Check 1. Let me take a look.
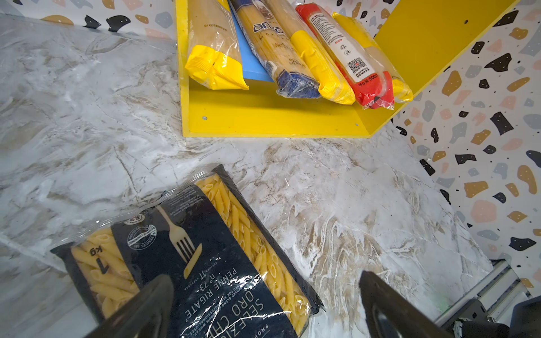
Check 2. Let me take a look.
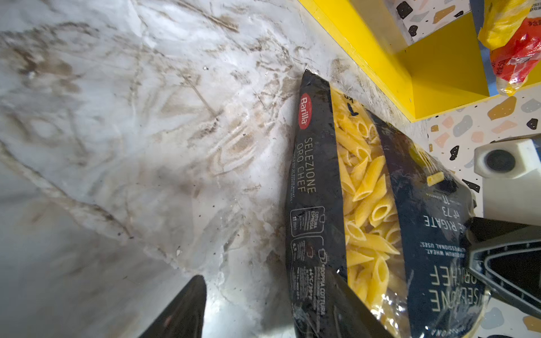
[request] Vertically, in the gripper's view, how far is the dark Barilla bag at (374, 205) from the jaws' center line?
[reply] Up by 0.6 cm.
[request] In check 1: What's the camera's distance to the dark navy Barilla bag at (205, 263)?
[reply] 22.7 cm.
